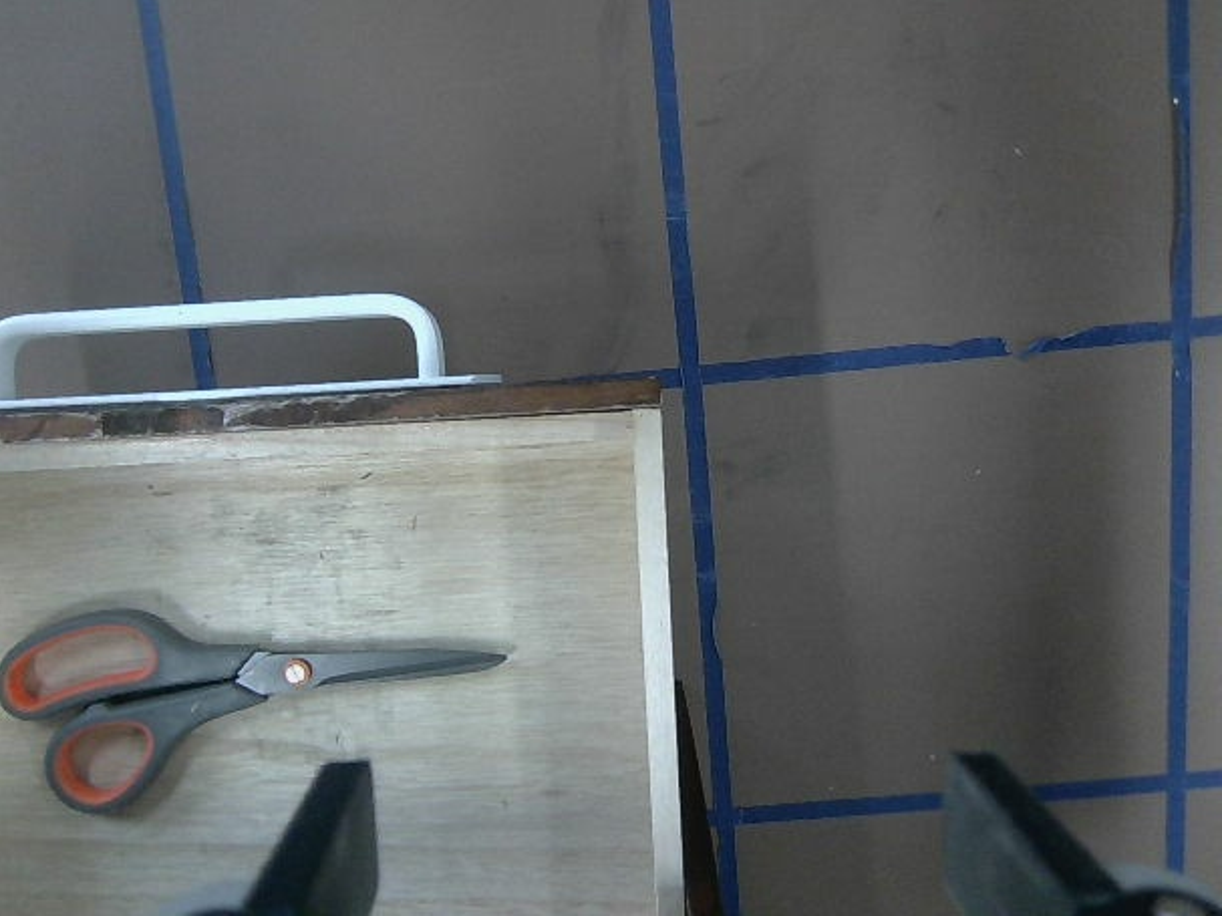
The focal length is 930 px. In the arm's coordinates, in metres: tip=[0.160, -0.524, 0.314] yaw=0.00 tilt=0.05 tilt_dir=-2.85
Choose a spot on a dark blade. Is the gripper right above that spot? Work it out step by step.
Dark blade: at (270, 673)
Where the gripper would land: (641, 553)
Error right in the image ≈ -0.146 m
Error up in the image ≈ -0.055 m
Image right, in the arm's axes = (cos(yaw), sin(yaw)) = (cos(0.00), sin(0.00)) = (1.000, 0.000)
Image up, in the arm's axes = (-sin(yaw), cos(yaw)) = (0.000, 1.000)
Move = error right × image right + error up × image up = -0.146 × (1.000, 0.000) + (-0.055) × (0.000, 1.000) = (-0.146, -0.055) m
Goal = tip + move = (0.160, -0.524) + (-0.146, -0.055) = (0.014, -0.579) m
Distance to move = √((-0.146)² + (-0.055)²) = 0.156 m
Lined up (within 0.02 m)? 0.156 ≥ 0.02, so no
